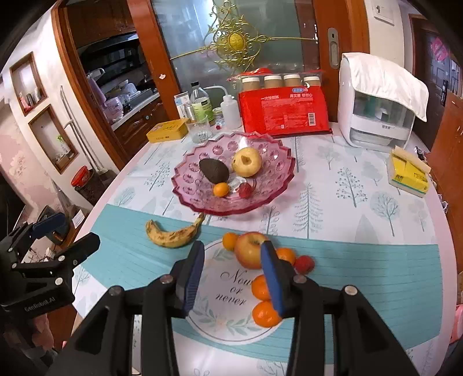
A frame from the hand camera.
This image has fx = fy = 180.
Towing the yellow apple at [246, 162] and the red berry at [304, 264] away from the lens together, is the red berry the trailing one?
Yes.

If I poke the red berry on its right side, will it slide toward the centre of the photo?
Yes.

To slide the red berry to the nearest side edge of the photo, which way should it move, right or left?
Right.

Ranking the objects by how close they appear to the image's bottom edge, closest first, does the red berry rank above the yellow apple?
Yes.

